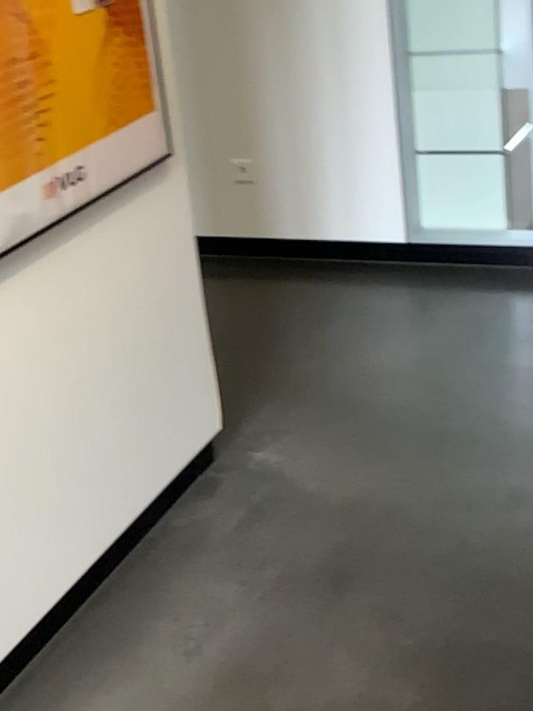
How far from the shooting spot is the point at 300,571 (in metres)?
2.97

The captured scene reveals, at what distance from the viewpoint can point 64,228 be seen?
8.96 feet

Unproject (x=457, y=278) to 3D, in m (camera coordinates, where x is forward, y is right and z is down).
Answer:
(4.47, 0.63, -0.26)

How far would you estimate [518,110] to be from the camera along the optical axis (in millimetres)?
4406

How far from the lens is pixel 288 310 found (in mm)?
4407

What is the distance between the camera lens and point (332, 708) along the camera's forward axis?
2534 mm

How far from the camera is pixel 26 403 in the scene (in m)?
2.66

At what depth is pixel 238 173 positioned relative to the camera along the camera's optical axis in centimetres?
485

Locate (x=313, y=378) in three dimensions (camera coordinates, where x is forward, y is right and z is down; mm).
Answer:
(3892, 135, 66)

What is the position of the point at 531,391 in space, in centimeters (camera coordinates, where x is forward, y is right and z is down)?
(367, 72, 9)

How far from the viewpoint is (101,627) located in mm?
2831

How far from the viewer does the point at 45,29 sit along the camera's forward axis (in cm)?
258
